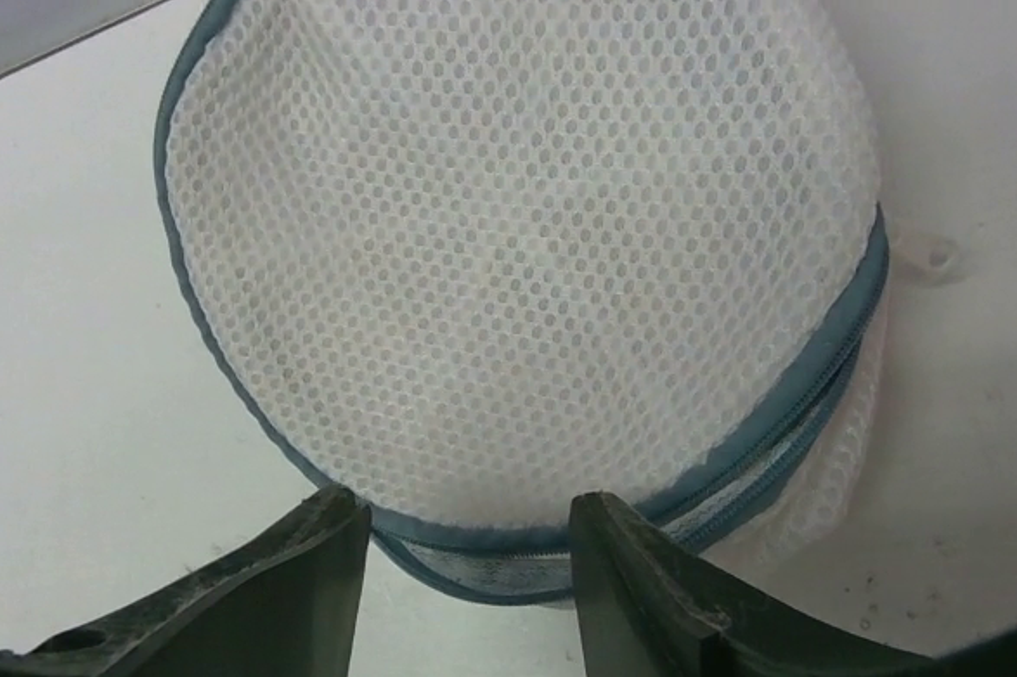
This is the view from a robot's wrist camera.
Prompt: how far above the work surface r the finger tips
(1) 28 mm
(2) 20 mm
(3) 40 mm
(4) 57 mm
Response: 4

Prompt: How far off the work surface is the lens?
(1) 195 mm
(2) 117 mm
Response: 1

